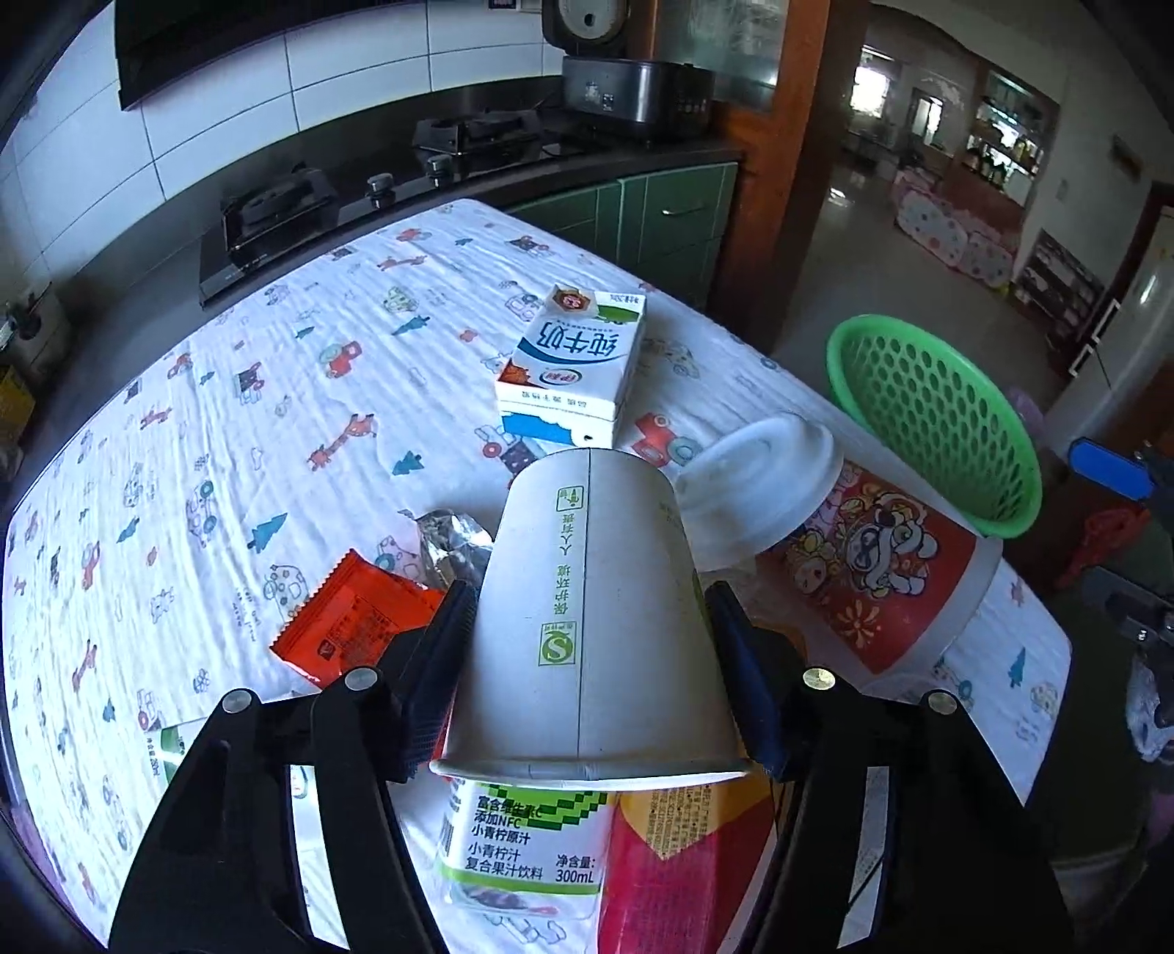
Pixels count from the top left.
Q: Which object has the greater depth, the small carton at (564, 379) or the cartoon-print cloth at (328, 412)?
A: The more distant is the cartoon-print cloth.
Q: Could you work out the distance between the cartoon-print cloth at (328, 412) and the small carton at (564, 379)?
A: Straight line: 166 mm.
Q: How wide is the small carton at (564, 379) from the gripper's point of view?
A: Approximately 65 mm.
